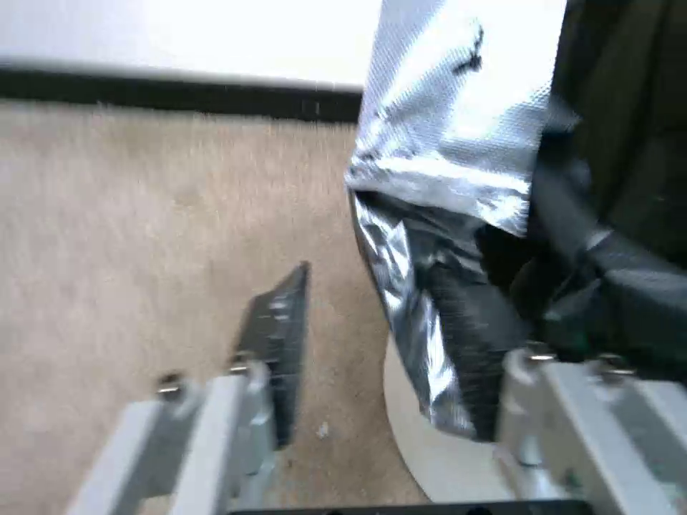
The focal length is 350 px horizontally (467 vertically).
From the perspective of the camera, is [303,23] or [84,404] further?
[303,23]

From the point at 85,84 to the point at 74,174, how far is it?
0.119 metres

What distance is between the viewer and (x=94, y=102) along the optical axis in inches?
21.17

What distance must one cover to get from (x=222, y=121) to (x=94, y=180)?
0.638ft

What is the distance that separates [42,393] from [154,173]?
25.1 cm

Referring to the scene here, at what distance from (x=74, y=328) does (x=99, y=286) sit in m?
0.043

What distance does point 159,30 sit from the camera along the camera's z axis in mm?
489

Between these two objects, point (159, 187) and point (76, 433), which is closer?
point (76, 433)

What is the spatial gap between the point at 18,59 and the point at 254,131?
1.073 feet

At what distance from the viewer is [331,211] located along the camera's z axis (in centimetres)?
50.3

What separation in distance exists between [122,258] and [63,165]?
0.169m

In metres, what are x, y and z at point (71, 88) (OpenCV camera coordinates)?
(-0.410, -0.196, 0.520)

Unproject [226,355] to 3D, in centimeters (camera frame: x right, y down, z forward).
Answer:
(-12.6, 7.6, 37.4)

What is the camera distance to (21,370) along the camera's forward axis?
1.125 feet

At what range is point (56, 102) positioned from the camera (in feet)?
1.737

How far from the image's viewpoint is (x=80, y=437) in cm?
32.0

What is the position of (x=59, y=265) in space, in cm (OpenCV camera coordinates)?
(-33.3, 0.3, 40.5)

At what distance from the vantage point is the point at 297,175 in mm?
532

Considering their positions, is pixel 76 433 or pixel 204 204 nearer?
pixel 76 433

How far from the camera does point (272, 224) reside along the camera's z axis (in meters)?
0.476

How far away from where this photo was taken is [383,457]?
0.339 m
